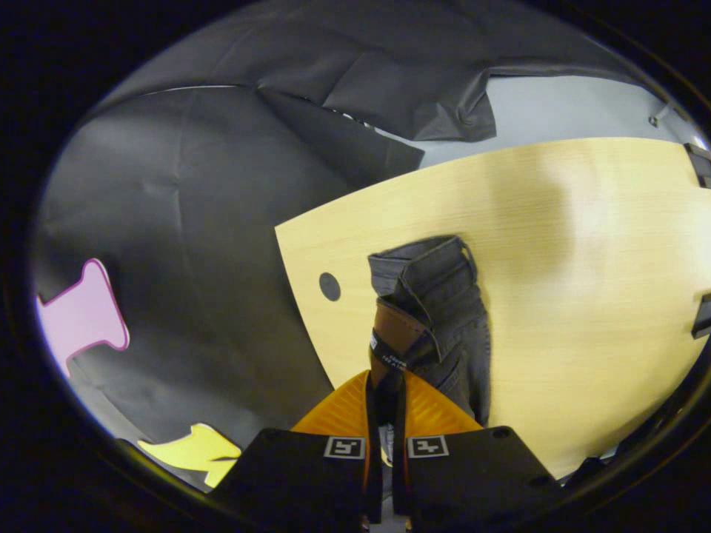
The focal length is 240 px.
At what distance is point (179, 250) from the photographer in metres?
0.35

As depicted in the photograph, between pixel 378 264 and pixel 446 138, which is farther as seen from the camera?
pixel 446 138

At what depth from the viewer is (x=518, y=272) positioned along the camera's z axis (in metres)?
0.21

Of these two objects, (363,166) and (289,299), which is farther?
(363,166)

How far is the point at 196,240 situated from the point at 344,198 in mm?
294

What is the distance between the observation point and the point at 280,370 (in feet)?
1.56

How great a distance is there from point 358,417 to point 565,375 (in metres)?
0.29

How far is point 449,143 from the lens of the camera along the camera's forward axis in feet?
2.77

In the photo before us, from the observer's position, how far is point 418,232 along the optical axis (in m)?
0.28

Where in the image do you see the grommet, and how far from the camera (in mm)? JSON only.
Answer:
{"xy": [329, 286], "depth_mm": 430}

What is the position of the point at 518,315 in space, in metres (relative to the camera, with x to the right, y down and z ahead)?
(0.184, 0.064, 0.218)

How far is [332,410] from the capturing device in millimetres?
91

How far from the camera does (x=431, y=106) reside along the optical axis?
2.253 ft

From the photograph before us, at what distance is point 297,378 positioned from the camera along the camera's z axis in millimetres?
504

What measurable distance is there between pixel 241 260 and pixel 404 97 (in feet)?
2.55

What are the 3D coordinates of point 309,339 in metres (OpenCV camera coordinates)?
(-0.114, 0.199, 0.545)

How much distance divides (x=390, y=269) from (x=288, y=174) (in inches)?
15.62

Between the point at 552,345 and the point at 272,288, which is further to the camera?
the point at 272,288
